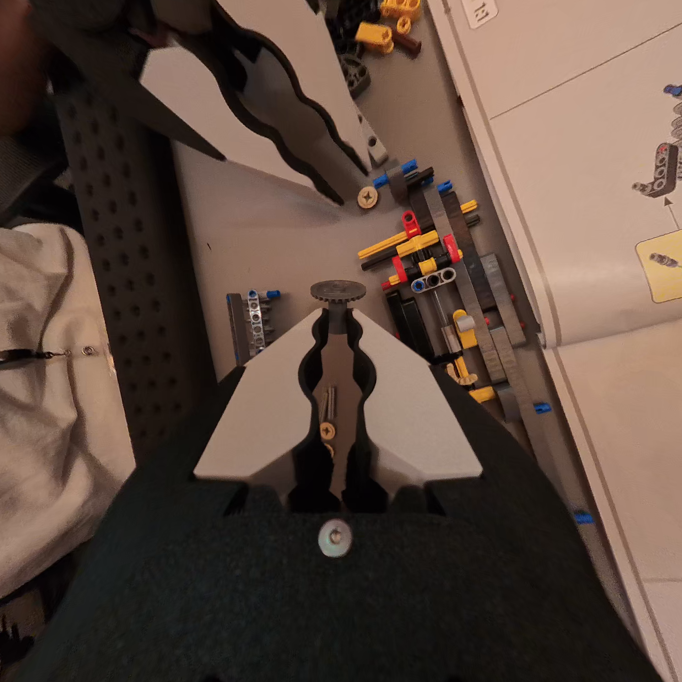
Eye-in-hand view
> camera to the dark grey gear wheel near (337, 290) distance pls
The range from the camera to the dark grey gear wheel near (337, 290) is 145 mm.
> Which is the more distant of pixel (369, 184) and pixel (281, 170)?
Of pixel (369, 184) and pixel (281, 170), the one with the larger depth is pixel (369, 184).
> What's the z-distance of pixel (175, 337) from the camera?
The distance between the camera and pixel (175, 337) comes out to 227 mm.
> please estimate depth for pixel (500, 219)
The depth of pixel (500, 219) is 158 mm.
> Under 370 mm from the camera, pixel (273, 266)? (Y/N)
Y
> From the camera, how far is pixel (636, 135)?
Along the camera's viewing axis, pixel (636, 135) is 130 mm out.
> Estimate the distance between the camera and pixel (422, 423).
The depth of pixel (422, 423) is 75 mm.
